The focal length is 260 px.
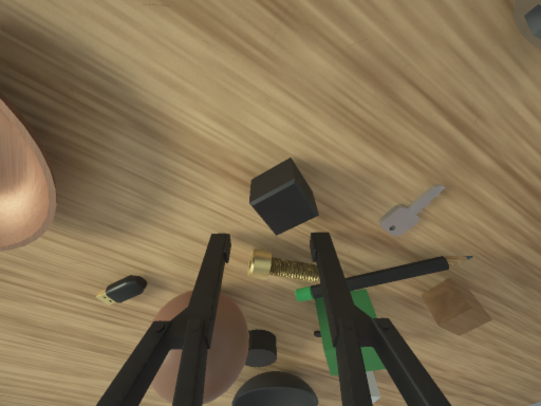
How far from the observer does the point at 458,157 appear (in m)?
0.136

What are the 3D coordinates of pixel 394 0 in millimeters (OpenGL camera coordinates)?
(47, 77, -98)

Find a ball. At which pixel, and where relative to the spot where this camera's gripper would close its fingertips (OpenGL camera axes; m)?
[219, 356], offset (-0.029, -0.065, 0.012)

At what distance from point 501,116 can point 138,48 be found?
16.7 cm

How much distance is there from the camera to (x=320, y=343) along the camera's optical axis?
246 millimetres

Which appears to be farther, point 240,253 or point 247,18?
point 240,253

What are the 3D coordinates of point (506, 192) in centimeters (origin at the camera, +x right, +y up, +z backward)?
(13.7, 0.6, -15.0)

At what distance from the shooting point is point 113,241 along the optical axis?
0.546 ft

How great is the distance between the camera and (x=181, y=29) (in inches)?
4.01

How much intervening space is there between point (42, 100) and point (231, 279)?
0.146 meters

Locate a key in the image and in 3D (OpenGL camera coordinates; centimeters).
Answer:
(408, 214), at (8.2, -0.7, -15.3)

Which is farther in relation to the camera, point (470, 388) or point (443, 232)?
point (470, 388)

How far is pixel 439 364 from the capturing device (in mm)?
276

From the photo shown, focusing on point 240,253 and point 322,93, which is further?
point 240,253

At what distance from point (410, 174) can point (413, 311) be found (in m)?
0.138

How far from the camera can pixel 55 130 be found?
12.4cm

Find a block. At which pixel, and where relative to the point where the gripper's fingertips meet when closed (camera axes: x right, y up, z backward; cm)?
[454, 307], offset (12.9, -5.0, -2.1)

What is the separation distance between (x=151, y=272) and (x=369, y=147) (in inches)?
6.46

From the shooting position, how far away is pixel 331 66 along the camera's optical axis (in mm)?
110

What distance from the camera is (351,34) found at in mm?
104

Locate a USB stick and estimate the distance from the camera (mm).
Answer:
[123, 290], 179 mm

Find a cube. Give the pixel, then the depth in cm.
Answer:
[282,197], 11.9 cm

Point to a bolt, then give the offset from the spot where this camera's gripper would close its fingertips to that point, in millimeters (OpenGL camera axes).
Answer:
(279,268), offset (6, -19, -5)
